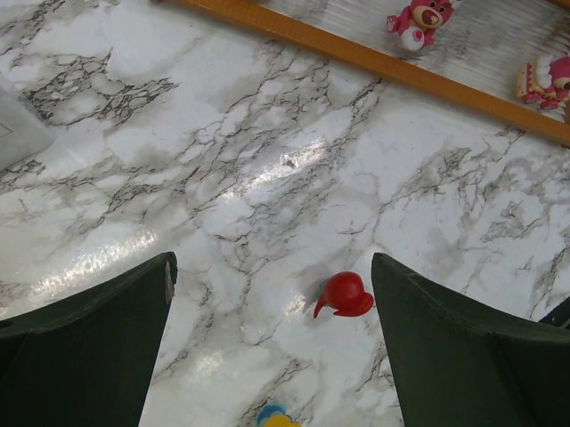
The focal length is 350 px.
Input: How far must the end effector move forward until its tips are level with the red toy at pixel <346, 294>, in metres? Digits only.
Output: 0.049
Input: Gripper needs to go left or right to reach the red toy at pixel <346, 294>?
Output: right
